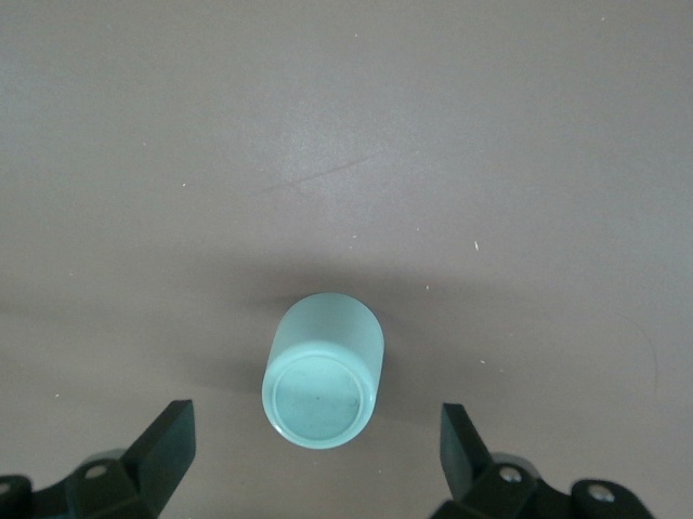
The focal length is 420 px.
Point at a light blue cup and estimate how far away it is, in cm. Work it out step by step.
Pixel: (321, 381)
Edges: (269, 359), (378, 381)
Size in the image = sqrt((378 - 269)^2 + (381 - 359)^2) = 111 px
Actual size ≈ 5.5 cm
Distance = focal length * actual size / size in the image = 420 * 5.5 / 111 = 20.8 cm
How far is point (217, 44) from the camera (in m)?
0.26
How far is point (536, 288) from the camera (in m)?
0.28
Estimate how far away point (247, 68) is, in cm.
26.5
